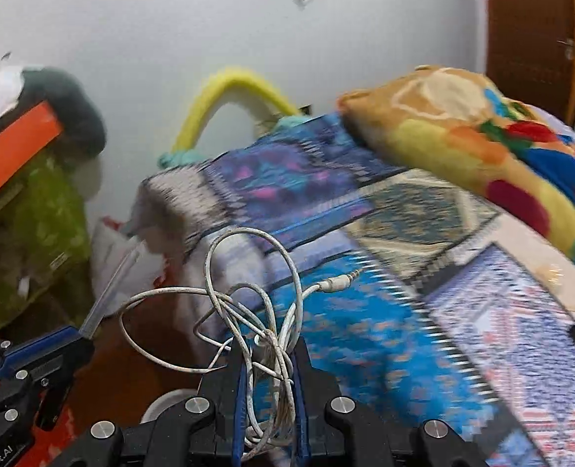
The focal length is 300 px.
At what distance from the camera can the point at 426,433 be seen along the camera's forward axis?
5.8 cm

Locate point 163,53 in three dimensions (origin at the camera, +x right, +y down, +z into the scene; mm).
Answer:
(-417, -656, 880)

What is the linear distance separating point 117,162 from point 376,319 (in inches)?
41.11

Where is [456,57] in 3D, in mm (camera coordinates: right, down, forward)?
(1357, -1445, 1863)

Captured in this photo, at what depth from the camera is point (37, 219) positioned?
502 mm

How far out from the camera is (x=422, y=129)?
550 millimetres

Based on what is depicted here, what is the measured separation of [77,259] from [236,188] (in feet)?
1.553

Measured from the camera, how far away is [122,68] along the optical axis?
0.818 metres

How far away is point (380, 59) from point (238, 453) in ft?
6.059

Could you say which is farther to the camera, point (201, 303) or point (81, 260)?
point (81, 260)

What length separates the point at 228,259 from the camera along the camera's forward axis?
35.3 centimetres

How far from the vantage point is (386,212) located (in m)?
0.422

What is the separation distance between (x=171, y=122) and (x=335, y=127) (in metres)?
0.662

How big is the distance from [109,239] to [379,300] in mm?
839

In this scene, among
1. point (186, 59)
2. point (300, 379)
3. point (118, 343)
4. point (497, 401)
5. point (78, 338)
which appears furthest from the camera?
point (186, 59)

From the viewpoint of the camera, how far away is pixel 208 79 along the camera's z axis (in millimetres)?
1034

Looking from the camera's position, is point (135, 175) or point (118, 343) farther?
point (135, 175)

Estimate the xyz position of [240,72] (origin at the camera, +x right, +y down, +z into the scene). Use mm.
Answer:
(-171, -642, 1072)

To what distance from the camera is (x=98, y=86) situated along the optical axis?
2.615 feet

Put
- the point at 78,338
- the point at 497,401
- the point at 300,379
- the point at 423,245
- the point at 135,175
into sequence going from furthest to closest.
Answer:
the point at 135,175
the point at 423,245
the point at 497,401
the point at 78,338
the point at 300,379

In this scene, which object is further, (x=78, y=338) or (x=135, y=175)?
(x=135, y=175)

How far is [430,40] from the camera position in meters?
1.611

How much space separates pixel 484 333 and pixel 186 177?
50.0 cm
